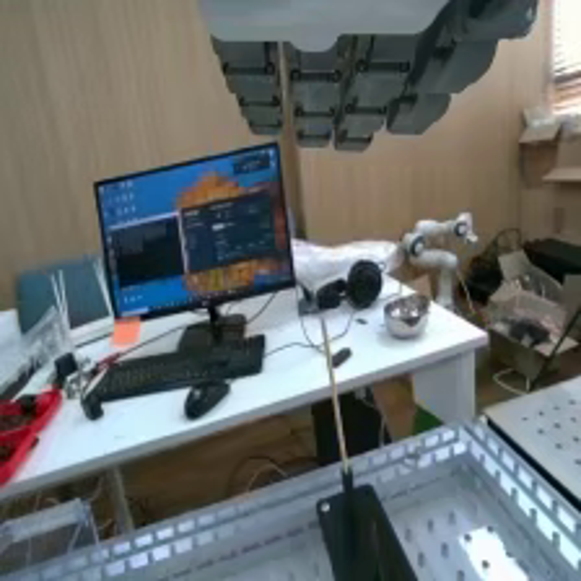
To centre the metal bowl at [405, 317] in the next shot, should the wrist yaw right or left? right
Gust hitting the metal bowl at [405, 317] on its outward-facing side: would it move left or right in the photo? left
